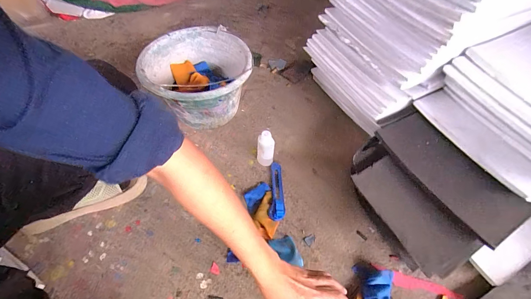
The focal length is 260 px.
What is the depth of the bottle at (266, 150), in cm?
58.0
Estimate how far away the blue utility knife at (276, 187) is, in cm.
56.2
